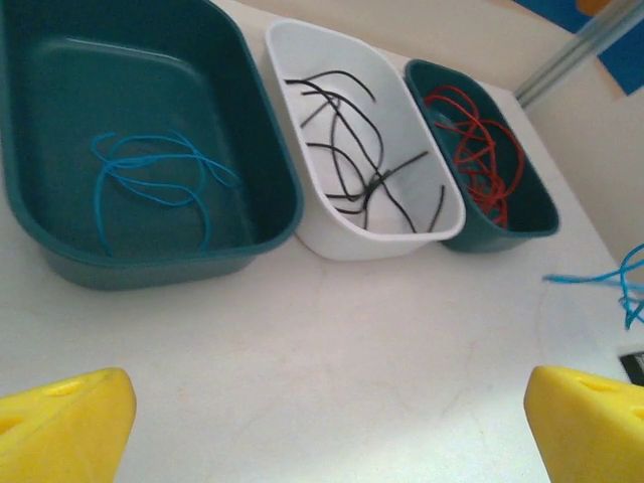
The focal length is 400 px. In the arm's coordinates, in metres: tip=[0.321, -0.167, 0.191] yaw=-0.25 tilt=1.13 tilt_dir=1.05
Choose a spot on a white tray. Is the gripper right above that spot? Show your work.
White tray: pixel (391, 247)
Spot straight below the gripper: (175, 461)
Offset right in the picture ≈ 0.131 m
Offset up in the picture ≈ 0.157 m
Picture right, in the arm's axes = (cos(yaw), sin(yaw)) = (cos(-0.25), sin(-0.25)) = (0.969, -0.247)
Picture up, in the arm's axes = (-sin(yaw), cos(yaw)) = (0.247, 0.969)
Move = offset right × picture right + offset up × picture up = 0.131 × (0.969, -0.247) + 0.157 × (0.247, 0.969) = (0.166, 0.120) m
Target = tip + move = (0.321, -0.167) + (0.166, 0.120) = (0.487, -0.047) m
Distance to move = √(0.166² + 0.120²) = 0.205 m
Lined up (within 0.02 m)? 0.205 ≥ 0.02, so no
